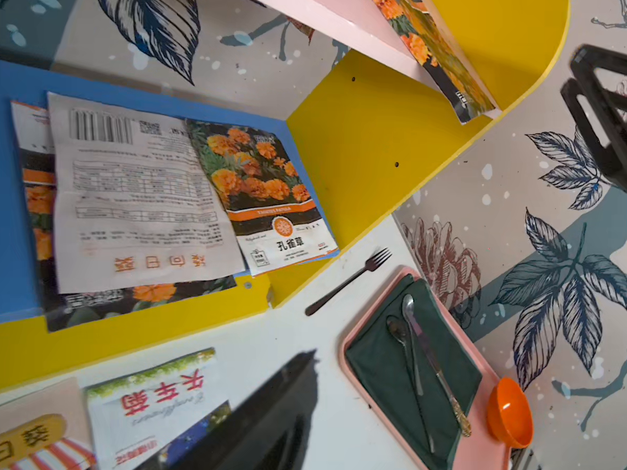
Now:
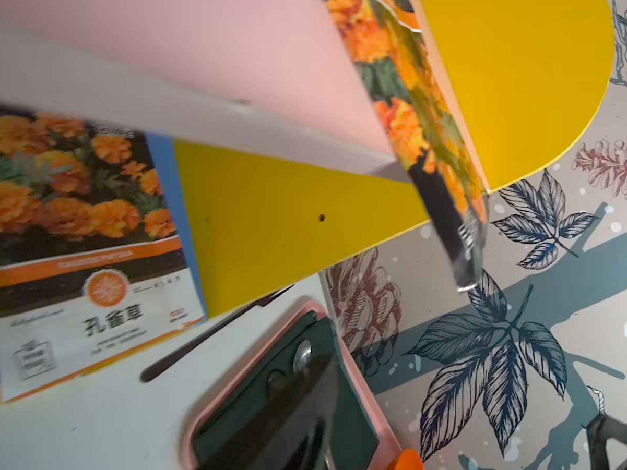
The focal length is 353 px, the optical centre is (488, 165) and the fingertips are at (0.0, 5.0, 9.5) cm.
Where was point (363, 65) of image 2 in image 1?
[391, 20]
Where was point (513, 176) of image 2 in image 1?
[515, 96]
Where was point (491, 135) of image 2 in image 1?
[492, 73]
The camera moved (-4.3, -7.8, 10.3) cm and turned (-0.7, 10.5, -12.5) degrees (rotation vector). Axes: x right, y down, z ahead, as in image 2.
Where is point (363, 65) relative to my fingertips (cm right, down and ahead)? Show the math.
Same point in image 1: (391, 20)
Lens distortion: small, but non-square pixels can throw off triangulation
Depth ≈ 11.0 cm
Right of the camera ≈ -3.9 cm
Down from the camera ≈ -2.9 cm
Offset = (right, down, depth) - fingertips = (-3.9, -2.9, 11.0) - (0.0, 5.0, 9.5) = (-3.9, -7.9, 1.5) cm
Between the fingers? no
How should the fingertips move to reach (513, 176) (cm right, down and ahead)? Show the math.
Same point in image 1: (515, 96)
Lens distortion: small, but non-square pixels can throw off triangulation
Depth ≈ 26.1 cm
Right of the camera = (x - centre x) * depth / focal length = (513 - 488) * 26.1 / 353 = 1.8 cm
Down from the camera = (y - centre y) * depth / focal length = (176 - 165) * 26.1 / 353 = 0.8 cm
Offset = (right, down, depth) - fingertips = (1.8, 0.8, 26.1) - (0.0, 5.0, 9.5) = (1.8, -4.2, 16.6) cm
Between the fingers? no
